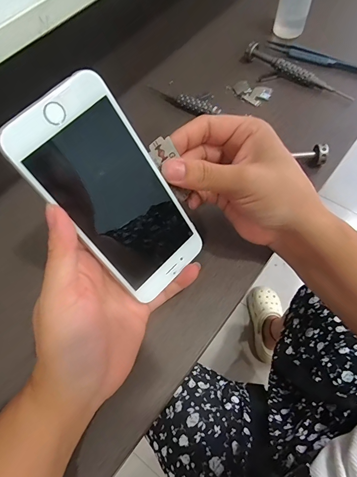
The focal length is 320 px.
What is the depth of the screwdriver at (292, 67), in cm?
34.9
